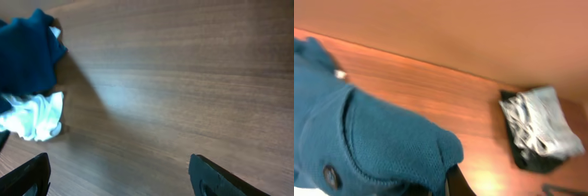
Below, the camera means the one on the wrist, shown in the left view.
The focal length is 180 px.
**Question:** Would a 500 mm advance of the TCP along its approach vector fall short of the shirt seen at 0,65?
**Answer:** No.

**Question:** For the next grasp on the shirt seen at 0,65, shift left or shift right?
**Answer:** left

